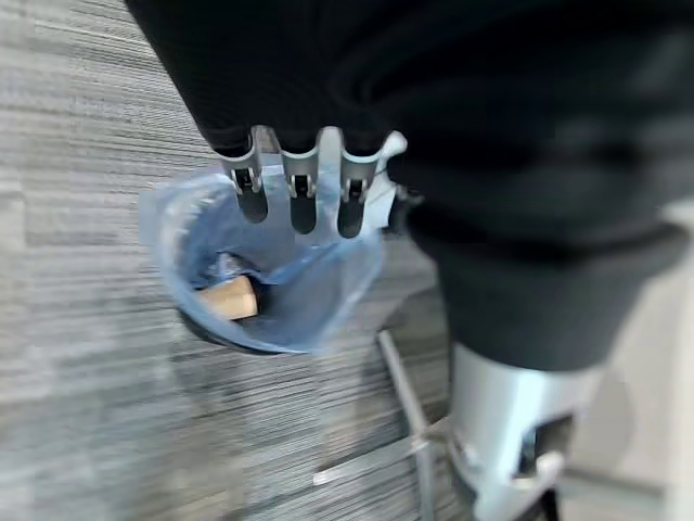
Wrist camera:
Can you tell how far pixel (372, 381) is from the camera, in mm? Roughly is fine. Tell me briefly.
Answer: Roughly 718 millimetres.
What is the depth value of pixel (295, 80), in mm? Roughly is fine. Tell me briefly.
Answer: I'd estimate 76 millimetres.
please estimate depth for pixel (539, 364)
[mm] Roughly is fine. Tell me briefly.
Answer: The depth is 73 millimetres.
